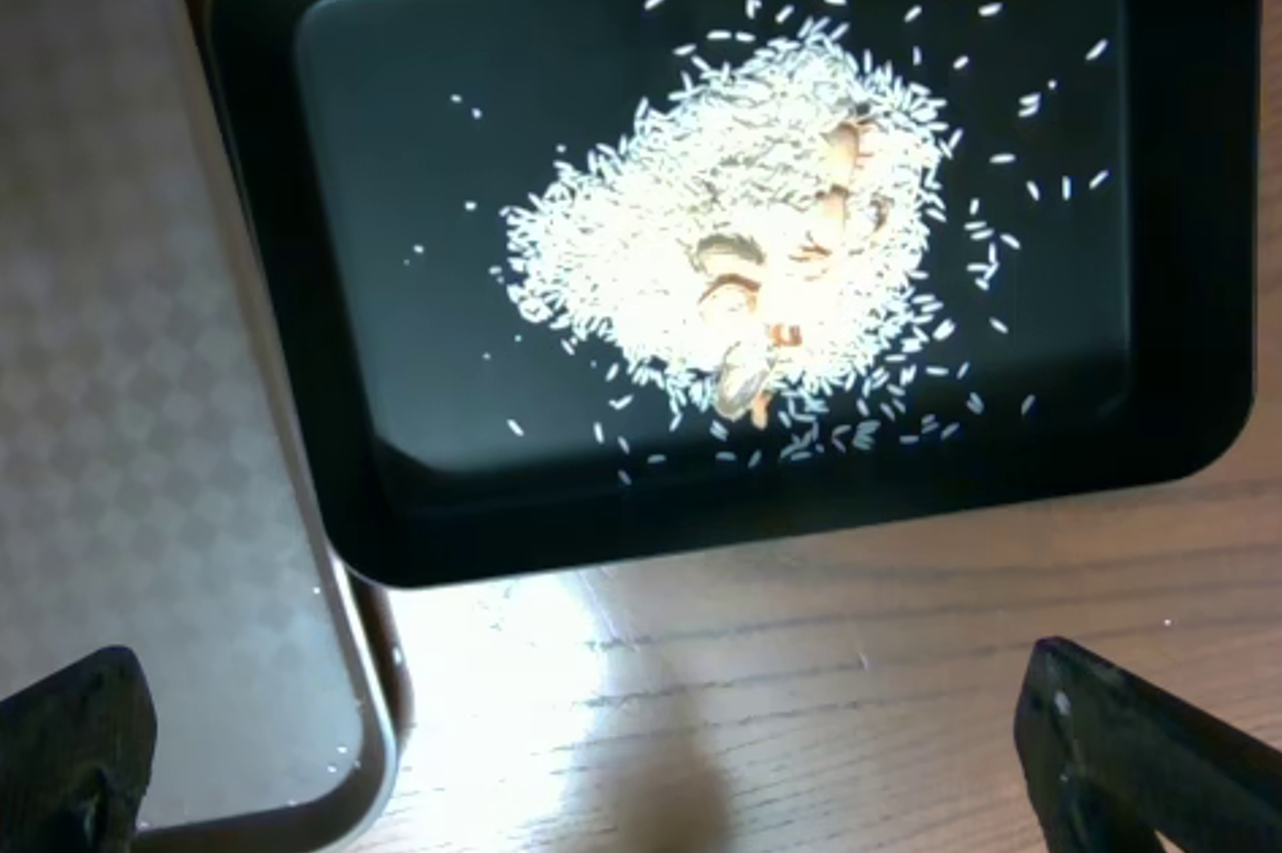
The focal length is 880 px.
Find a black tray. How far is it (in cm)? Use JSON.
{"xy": [1063, 431], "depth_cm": 29.2}
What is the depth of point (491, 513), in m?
0.30
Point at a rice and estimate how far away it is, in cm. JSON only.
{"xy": [752, 242], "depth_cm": 27.2}
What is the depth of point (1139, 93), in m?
0.27
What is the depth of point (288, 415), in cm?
29.4
